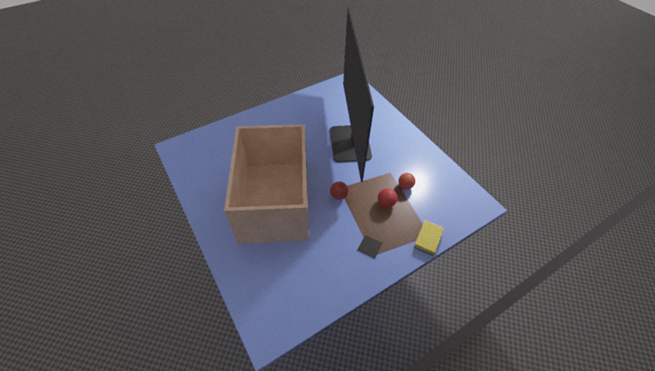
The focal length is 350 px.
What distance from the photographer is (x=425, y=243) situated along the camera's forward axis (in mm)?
1262

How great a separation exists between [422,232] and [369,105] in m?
0.516

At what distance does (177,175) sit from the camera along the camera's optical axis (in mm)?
1468

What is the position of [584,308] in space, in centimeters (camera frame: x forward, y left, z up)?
(192.6, -140.2, -67.2)

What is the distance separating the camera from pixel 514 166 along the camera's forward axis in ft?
8.311

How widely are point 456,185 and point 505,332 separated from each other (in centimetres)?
94.9

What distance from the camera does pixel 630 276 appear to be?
2.043 metres

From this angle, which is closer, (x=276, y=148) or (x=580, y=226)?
(x=276, y=148)

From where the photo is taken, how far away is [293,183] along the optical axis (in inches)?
57.02

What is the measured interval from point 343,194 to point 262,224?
1.128 feet

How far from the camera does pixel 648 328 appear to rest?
1.867 metres

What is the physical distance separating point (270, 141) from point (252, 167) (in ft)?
0.550

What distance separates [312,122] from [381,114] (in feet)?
1.122

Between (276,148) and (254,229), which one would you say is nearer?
(254,229)

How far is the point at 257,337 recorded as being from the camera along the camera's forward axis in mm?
1091

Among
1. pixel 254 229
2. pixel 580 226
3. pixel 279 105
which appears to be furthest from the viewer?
pixel 580 226

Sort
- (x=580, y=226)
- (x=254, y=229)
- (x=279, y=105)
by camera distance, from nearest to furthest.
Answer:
(x=254, y=229) < (x=279, y=105) < (x=580, y=226)

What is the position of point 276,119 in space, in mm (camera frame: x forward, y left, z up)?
(1681, 245, 315)

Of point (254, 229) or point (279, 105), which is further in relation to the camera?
point (279, 105)

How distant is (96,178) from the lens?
2415 mm

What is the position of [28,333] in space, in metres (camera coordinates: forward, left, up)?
(1.810, 1.531, -0.759)

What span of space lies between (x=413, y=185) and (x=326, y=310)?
0.592 m

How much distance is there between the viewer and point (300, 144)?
141.8cm
